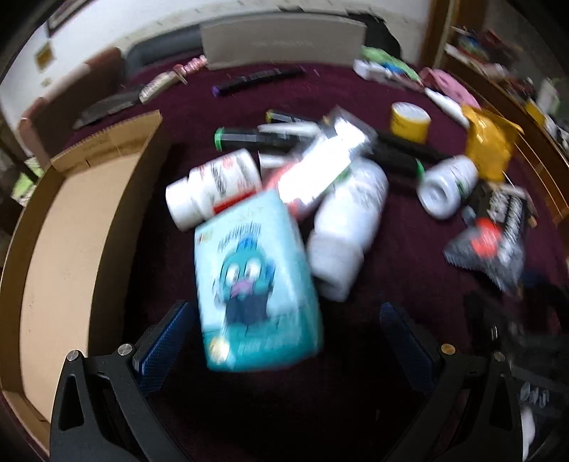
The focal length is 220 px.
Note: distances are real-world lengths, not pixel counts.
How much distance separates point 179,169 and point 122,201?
68 mm

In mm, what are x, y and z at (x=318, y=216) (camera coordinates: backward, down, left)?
(-111, -12, -17)

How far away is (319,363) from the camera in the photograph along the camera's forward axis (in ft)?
0.319

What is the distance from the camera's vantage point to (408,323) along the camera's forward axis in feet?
0.259

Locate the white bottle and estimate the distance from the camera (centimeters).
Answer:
(348, 227), 10.2 centimeters

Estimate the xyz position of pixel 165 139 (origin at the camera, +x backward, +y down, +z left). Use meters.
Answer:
(-0.156, -0.089, 0.106)

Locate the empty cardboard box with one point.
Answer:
(67,227)

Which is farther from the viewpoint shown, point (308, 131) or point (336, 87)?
point (336, 87)

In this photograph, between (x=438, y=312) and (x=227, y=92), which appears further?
(x=227, y=92)

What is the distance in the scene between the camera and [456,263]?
0.390ft

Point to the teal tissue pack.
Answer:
(254, 281)

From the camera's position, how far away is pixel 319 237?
10.2cm

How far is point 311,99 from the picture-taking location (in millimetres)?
217

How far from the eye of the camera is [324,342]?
0.103 metres

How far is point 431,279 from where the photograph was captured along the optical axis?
117 mm

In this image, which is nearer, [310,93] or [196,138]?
[196,138]

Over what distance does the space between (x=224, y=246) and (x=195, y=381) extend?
7.5 centimetres

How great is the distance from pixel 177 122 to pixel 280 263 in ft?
0.713

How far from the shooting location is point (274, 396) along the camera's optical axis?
0.089m
